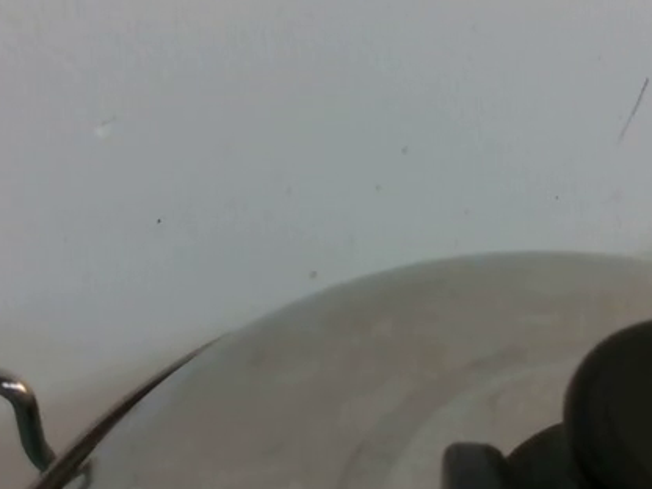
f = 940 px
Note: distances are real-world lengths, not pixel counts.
Input: Work out how far the point at (605, 119) is from the point at (152, 237). No need to be exact. Write numbers in words.
Output: twenty centimetres
Input: Does the gap between the lens and the point at (312, 149) exceed 14 centimetres? Answer yes or no.
Output: yes
Input: Say whether the point at (423, 115) is located less than 50 centimetres from the camera that shot this. Answer yes or no.
Output: yes
Input: Relative to the camera, is the point at (152, 237) nearer than the point at (648, 246)? Answer yes or no.
Output: yes
Input: From where this photo was taken, how far away is the point at (605, 119)? No need to be exact. Write numbers in words.
Output: forty centimetres
